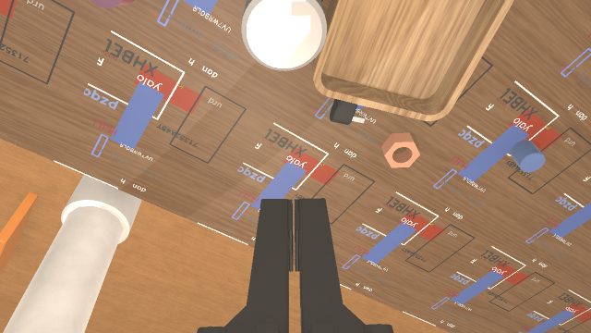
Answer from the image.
What is the depth value of the can located at (283, 31)?
Answer:
328 millimetres
Check which of the nut located at (402, 156) and the surface at (400, 223) is farther from the camera.
Answer:
The surface at (400, 223)
How far off is the cylinder located at (527, 155) from whoever took this picture?
Answer:
524 millimetres
is the surface at (388, 312) nearer to camera compared to the plug located at (344, 113)
Yes or no?
Answer:
No
Checking: how far is the tray located at (404, 52) from my camera right now?
Answer:
466 millimetres
The surface at (241, 161) — depth?
Answer:
553 millimetres
distance from the surface at (241, 161) to the nut located at (402, 156)?
Answer:
205 millimetres
What's the camera depth reading for the surface at (38, 3)?
Answer:
428 millimetres
